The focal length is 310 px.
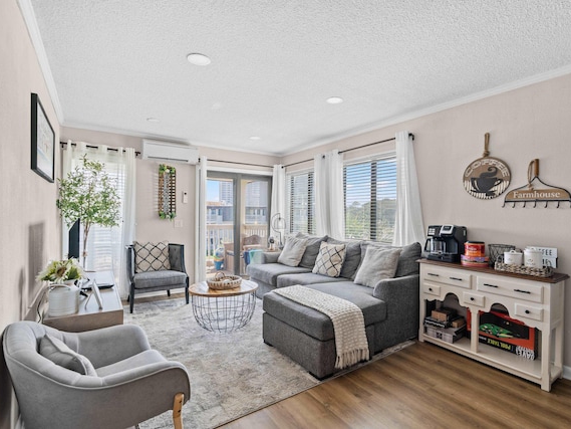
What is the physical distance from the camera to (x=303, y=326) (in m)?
2.66

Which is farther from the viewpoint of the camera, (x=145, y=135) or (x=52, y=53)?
(x=145, y=135)

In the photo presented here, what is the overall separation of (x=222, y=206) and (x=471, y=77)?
14.5 feet

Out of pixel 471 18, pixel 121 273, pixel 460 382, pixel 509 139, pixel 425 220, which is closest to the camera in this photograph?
pixel 471 18

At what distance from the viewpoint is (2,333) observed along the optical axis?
1.50 meters

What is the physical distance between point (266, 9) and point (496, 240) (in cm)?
288

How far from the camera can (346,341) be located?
2.59 meters

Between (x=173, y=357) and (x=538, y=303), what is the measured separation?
313 centimetres

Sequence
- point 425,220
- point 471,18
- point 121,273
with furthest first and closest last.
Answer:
1. point 121,273
2. point 425,220
3. point 471,18

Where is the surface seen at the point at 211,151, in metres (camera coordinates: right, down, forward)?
(-1.33, -1.14, 5.64)

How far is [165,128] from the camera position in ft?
15.1

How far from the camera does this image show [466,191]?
3.25 metres

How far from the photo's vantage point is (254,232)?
629 centimetres

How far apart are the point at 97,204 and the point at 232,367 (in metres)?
2.41

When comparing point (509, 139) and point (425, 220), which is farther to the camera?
point (425, 220)

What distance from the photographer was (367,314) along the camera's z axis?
2811 mm

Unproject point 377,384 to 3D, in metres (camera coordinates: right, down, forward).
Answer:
(0.73, 1.34, 2.45)

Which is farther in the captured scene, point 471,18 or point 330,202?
point 330,202

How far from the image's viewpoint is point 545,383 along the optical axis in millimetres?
2331

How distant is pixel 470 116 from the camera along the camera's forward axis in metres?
3.22

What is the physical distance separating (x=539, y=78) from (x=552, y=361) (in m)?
2.45

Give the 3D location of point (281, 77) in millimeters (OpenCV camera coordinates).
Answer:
(-35, -1250, 2851)

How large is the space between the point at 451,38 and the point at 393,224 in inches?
93.1
